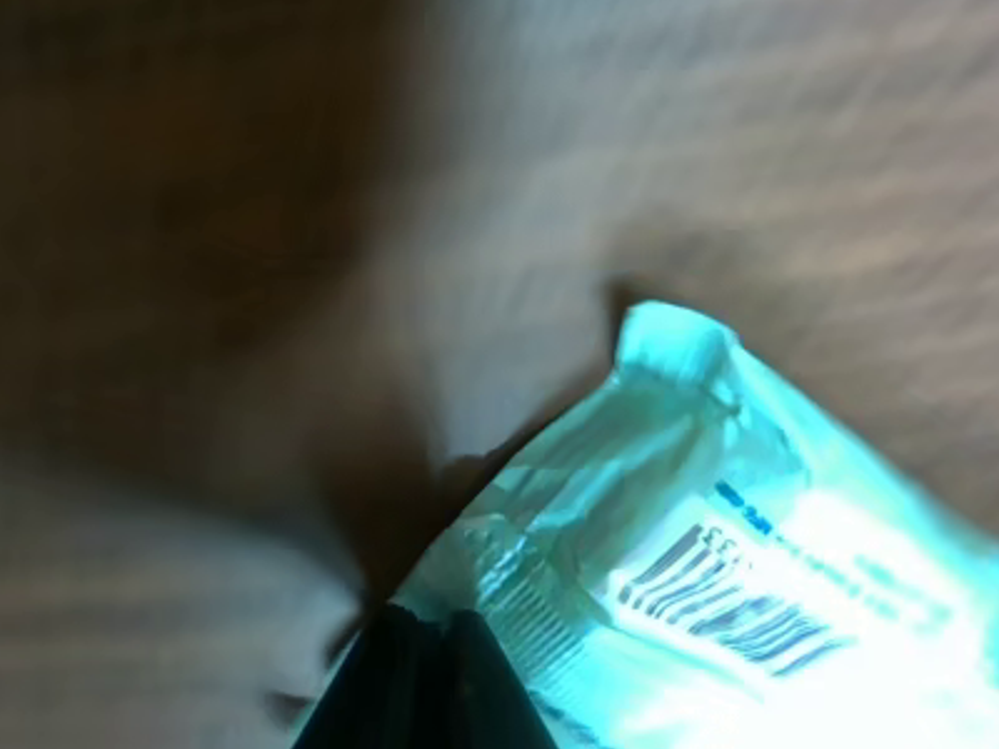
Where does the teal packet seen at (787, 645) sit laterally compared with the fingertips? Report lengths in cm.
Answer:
right by 4.7
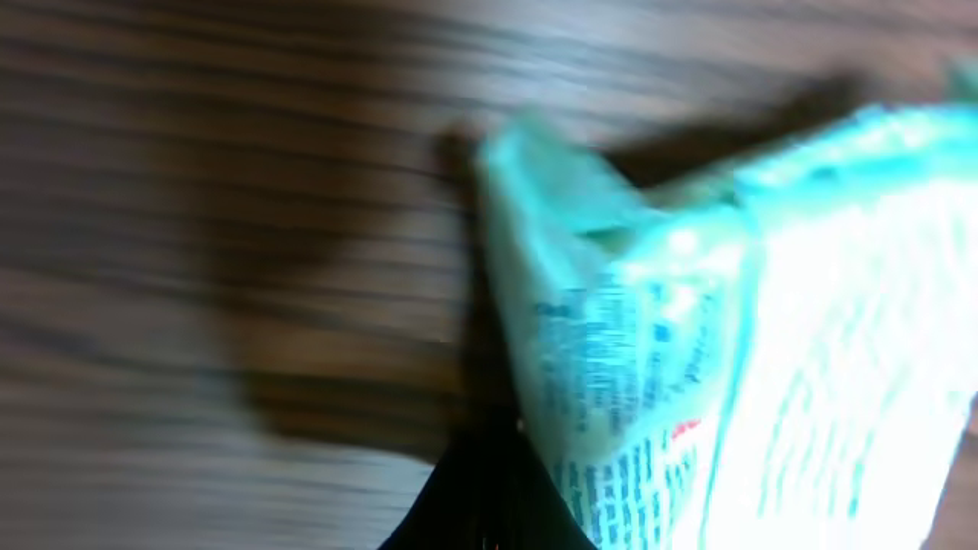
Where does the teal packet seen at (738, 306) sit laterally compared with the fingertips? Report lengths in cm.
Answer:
right by 4.7
